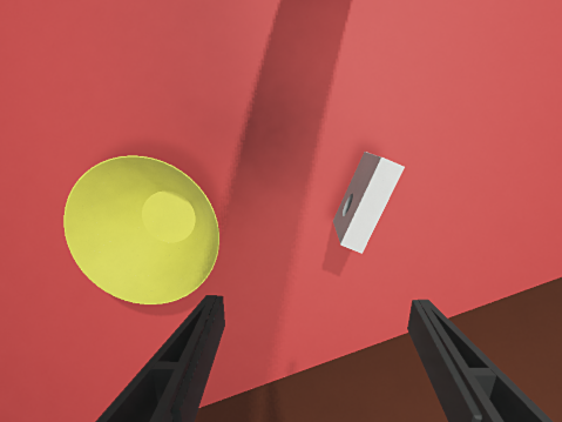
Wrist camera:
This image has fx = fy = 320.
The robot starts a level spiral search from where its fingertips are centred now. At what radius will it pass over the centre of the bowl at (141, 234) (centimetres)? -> around 17.0 cm
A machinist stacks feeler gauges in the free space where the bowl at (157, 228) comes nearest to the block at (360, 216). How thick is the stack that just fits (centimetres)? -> around 11.9 cm
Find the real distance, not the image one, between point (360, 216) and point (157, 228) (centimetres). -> around 24.5 cm
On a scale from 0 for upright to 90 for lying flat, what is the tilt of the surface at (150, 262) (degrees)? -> around 35 degrees
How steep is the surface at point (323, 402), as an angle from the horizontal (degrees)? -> around 90 degrees
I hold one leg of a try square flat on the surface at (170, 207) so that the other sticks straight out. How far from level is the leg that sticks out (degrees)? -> around 90 degrees
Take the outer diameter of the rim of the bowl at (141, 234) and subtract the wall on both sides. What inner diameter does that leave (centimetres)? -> around 15.3 cm
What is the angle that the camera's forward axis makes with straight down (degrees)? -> around 14 degrees
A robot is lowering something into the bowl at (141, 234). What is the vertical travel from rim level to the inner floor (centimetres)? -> around 6.5 cm
